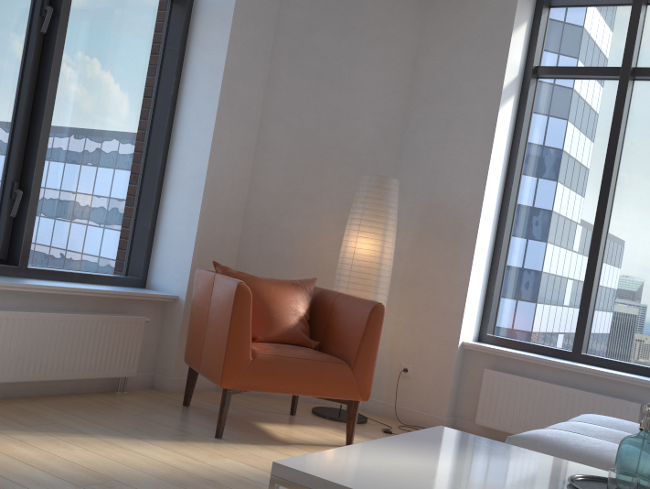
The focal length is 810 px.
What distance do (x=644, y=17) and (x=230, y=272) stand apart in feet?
10.3

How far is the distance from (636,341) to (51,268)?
359 centimetres

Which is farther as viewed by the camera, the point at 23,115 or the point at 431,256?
the point at 431,256

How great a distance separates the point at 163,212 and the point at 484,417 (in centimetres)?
241

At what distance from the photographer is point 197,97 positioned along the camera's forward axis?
508cm

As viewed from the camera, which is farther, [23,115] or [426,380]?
[426,380]

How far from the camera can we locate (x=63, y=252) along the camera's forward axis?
468 cm

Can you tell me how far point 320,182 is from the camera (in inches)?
216

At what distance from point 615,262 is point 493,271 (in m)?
0.77

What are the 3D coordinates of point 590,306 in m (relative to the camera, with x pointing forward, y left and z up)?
(5.22, -1.68, -0.39)

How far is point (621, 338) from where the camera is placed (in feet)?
17.1

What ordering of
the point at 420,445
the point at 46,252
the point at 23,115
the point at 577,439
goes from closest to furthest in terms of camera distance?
1. the point at 420,445
2. the point at 577,439
3. the point at 23,115
4. the point at 46,252

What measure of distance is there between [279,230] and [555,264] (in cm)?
185

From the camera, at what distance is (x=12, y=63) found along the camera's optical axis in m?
4.23

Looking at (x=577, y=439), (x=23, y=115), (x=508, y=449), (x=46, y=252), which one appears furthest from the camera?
(x=46, y=252)

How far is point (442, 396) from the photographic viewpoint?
5.27 metres

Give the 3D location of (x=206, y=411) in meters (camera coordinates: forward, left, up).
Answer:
(4.60, 0.68, -0.96)

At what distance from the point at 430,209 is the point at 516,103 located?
3.03 ft

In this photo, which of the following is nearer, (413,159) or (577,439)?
(577,439)

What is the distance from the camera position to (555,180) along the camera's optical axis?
553cm

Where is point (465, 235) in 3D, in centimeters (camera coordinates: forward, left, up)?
(531, -91, 6)

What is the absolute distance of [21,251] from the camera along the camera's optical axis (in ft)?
14.0

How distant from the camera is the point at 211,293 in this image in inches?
171
